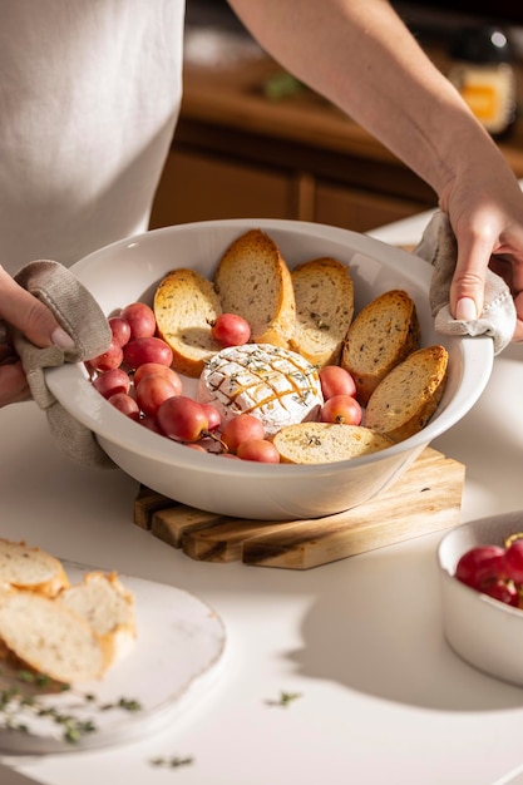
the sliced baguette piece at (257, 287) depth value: 1.289 metres
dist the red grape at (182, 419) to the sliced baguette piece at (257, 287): 0.193 metres
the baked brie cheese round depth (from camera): 1.164 metres
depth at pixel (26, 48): 1.406 metres
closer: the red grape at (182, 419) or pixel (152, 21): the red grape at (182, 419)
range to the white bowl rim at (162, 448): 1.062 metres
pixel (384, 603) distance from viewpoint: 1.069 metres
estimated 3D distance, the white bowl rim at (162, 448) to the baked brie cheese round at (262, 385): 0.122 metres
